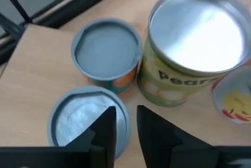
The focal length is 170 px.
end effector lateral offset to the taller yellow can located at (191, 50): Right by 41 millimeters.
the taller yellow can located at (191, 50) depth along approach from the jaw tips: 9 millimeters.
